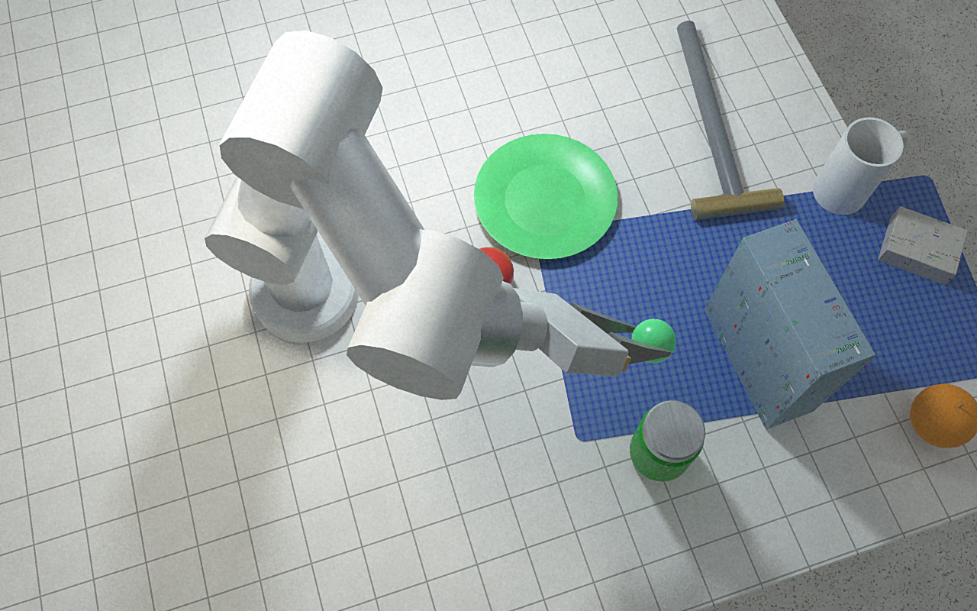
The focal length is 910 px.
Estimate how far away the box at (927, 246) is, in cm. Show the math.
Physical size: about 8.9 cm
Opposite edges: (886, 232), (959, 258)
Size in pixels = sqrt((959 - 886)^2 + (258 - 232)^2) = 77 px
Depth = focal length * physical size / size in pixels = 910 * 8.9 / 77 = 105.2 cm
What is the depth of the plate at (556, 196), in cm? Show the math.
Physical size: about 17.9 cm
Opposite edges: (474, 196), (617, 196)
Size in pixels = 617 - 474 = 143 px
Depth = focal length * physical size / size in pixels = 910 * 17.9 / 143 = 113.9 cm
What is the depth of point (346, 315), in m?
1.08
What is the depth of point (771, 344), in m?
0.95
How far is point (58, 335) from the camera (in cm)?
108.7
